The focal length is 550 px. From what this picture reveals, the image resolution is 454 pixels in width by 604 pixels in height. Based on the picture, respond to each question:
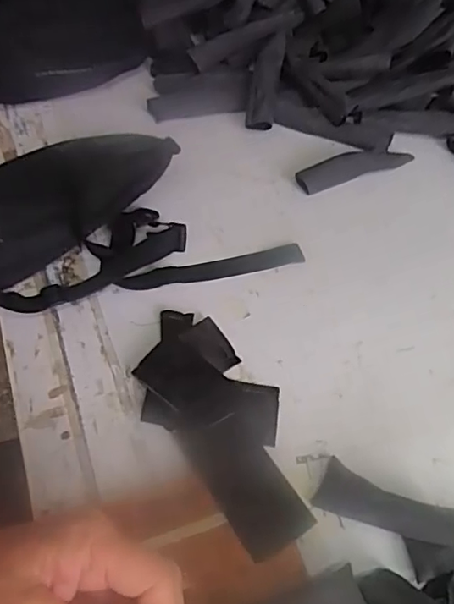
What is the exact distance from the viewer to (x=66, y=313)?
533 mm

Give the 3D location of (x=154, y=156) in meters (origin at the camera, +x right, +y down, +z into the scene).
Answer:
(-0.074, -0.147, 0.561)

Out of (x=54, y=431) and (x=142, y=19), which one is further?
(x=142, y=19)

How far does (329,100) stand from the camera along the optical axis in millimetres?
701

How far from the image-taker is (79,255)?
57.9 cm

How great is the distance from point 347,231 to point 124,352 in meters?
0.276

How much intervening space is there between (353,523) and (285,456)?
0.073m

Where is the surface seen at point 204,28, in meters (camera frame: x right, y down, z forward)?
(-0.033, -0.397, 0.808)

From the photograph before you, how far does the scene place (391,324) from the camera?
1.792 feet

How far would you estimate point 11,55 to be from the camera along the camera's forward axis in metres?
0.726

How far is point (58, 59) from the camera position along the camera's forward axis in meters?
0.748

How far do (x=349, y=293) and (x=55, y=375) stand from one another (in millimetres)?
298

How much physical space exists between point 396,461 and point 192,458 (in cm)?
17.0

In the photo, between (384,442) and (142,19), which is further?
(142,19)

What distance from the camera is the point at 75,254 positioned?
0.576 meters

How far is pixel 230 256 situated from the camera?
0.590m

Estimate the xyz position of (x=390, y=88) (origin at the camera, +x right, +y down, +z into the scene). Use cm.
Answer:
(20.8, -27.3, 72.2)

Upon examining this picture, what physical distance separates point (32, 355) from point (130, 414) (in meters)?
0.111

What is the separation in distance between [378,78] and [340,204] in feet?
0.727

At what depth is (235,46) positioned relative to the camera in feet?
2.454

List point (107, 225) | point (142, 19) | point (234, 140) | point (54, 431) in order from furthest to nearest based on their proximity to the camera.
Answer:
point (142, 19) > point (234, 140) > point (107, 225) > point (54, 431)

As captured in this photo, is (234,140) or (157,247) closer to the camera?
(157,247)

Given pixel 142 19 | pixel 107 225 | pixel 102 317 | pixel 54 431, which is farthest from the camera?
pixel 142 19
